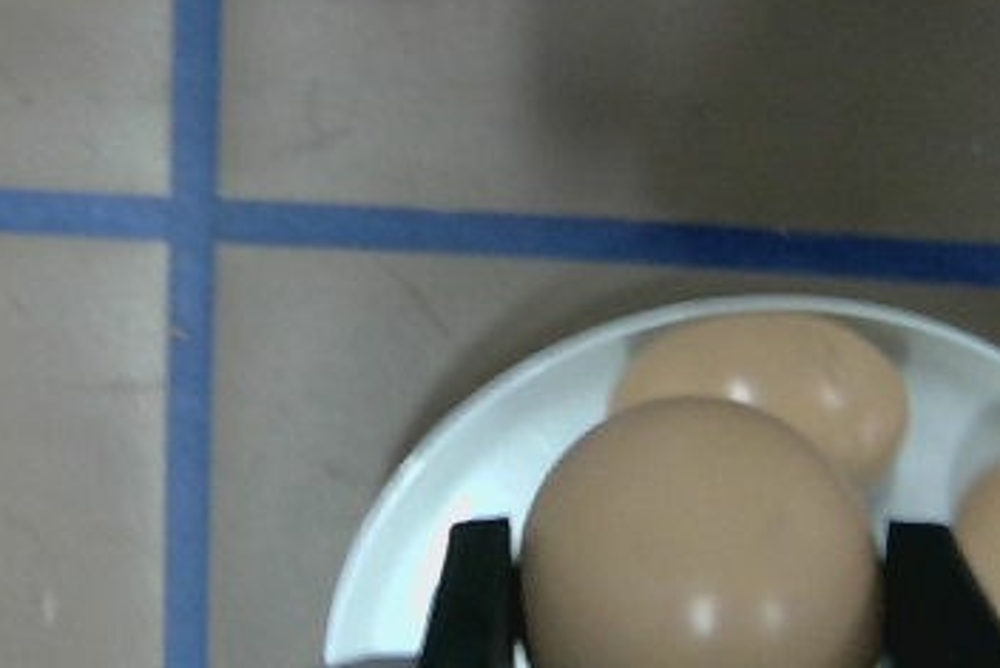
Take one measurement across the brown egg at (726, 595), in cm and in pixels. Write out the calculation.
True span ≈ 3.8 cm
Edge pixels: (524, 595), (879, 595)
Span in pixels = 879 - 524 = 355 px
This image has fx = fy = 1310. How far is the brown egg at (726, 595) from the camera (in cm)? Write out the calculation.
Distance from the camera = focal length × true span / span in pixels = 1310 × 3.8 / 355 = 14.0 cm
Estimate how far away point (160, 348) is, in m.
0.281
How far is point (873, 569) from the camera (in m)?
0.141
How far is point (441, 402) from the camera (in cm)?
28.4
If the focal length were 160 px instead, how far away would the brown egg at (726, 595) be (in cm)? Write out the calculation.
Distance from the camera = focal length × true span / span in pixels = 160 × 3.8 / 355 = 1.7 cm
